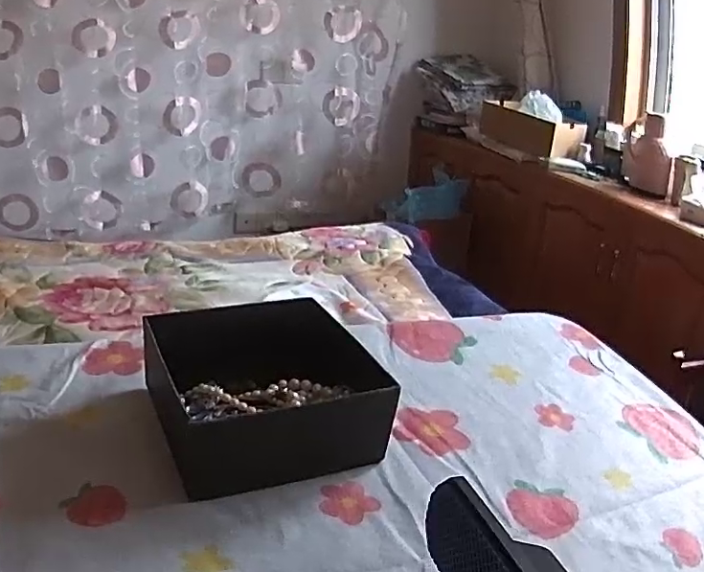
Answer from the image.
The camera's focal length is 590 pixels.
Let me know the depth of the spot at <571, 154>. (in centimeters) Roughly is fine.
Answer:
190 cm
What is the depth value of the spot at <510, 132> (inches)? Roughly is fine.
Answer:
77 in
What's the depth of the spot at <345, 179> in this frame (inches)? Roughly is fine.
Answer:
93 in
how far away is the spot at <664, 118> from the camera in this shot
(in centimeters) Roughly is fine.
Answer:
158 cm
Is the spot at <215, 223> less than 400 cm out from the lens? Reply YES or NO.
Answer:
YES
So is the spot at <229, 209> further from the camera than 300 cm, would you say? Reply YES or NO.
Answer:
NO
